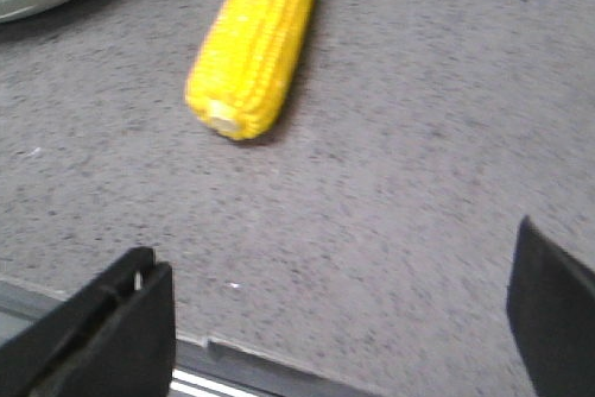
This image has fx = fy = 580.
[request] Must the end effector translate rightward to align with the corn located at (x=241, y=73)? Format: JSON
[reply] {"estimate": false}
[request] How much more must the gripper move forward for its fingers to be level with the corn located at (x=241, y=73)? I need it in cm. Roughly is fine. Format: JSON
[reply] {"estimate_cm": 20}
